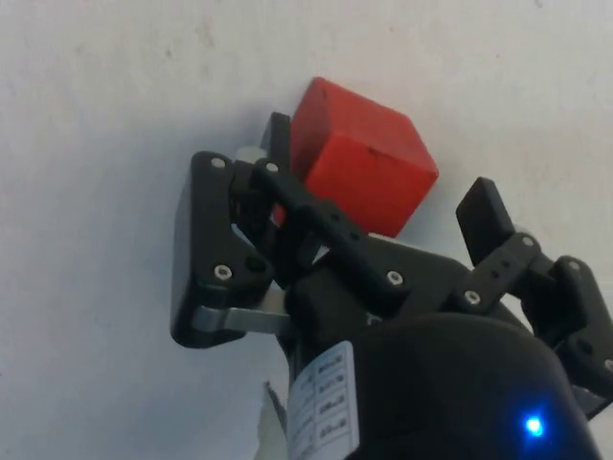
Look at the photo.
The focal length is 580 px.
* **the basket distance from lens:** Not visible
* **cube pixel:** (359,156)
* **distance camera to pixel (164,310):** 0.315 m
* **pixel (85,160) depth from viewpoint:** 0.253 m
